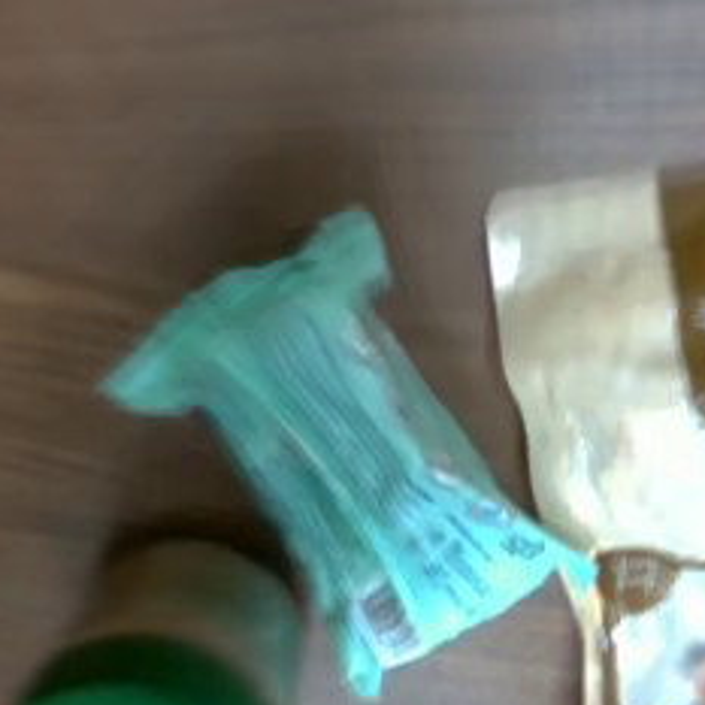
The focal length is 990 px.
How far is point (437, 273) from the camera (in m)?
0.260
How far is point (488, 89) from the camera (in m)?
0.245
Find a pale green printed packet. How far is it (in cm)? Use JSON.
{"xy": [270, 355], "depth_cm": 23.3}
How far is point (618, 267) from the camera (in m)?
0.251
